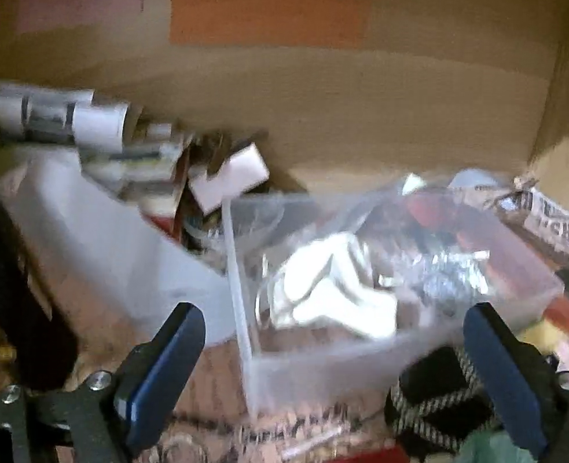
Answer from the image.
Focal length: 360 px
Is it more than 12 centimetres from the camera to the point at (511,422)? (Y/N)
N
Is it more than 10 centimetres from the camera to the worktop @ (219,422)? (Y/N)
Y
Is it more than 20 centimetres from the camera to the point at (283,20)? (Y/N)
Y
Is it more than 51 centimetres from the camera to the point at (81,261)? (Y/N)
N
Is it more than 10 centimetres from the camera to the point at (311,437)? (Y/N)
Y
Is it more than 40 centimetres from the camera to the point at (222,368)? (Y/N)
N
